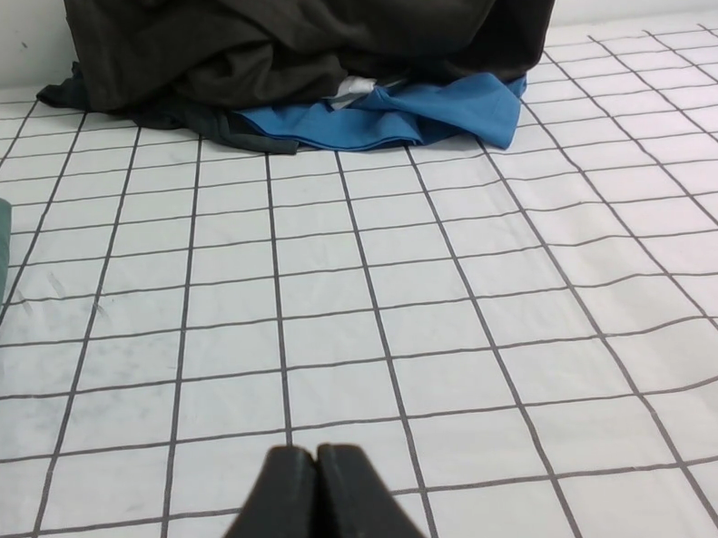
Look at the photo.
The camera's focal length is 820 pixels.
So how far away from us is the point at (161, 466) in this picture in centimetres?
=> 32.2 cm
If you measured from the camera, how much farther would the point at (632, 124) be than the point at (472, 200) in centimetres?
=> 8.0 cm
Which sits closer to the camera, the point at (225, 357) or the point at (161, 8), in this frame?
=> the point at (225, 357)
From the viewpoint of this shot, is the point at (553, 297) under 90 cm away?
=> yep
How far from the camera would you say the point at (25, 90) is in centimetres?
=> 72.5 cm
Compute the norm of the vector from the point at (225, 357) to the point at (161, 8). Use centimetres.
=> 33.7 cm
